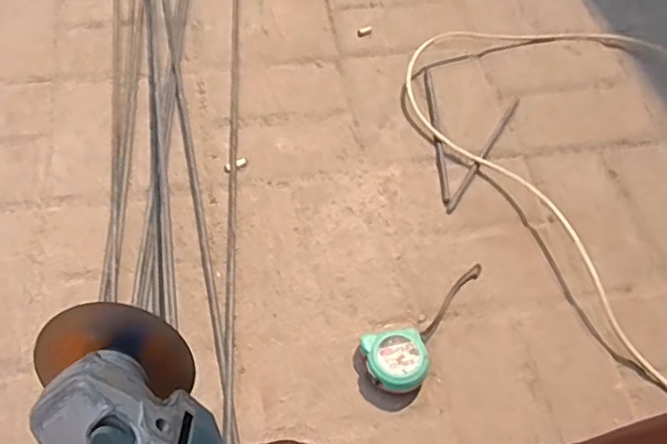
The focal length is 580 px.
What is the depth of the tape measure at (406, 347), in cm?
64.6
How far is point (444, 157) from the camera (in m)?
0.80
